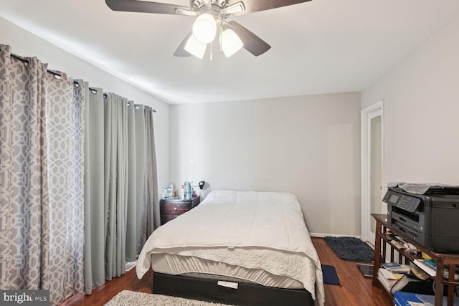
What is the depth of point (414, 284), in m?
1.772
